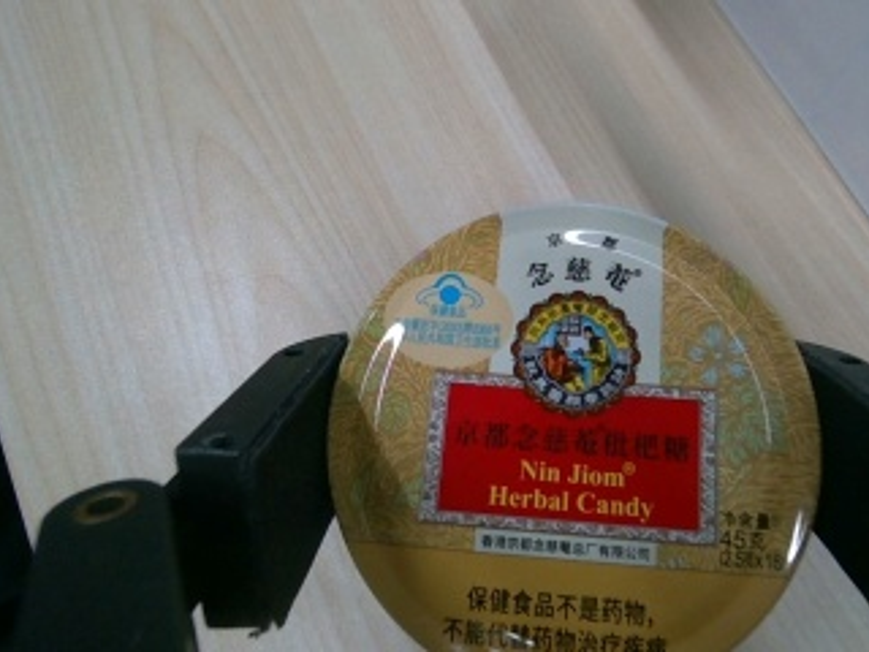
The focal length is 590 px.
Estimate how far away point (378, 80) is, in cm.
15.7
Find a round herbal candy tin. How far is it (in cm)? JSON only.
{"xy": [577, 422], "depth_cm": 7.7}
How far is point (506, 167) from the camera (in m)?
0.15
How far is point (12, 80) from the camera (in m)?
0.16
